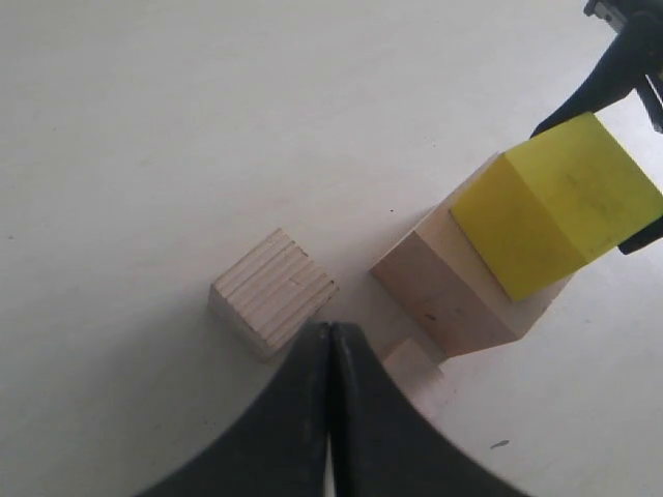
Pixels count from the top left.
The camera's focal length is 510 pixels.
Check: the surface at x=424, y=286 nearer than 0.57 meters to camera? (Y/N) Y.
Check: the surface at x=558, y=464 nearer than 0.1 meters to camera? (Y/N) N.
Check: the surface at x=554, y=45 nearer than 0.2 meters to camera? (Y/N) N.
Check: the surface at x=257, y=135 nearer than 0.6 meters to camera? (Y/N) Y.
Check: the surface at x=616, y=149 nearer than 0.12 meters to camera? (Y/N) N.
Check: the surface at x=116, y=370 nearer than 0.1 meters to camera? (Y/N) N.
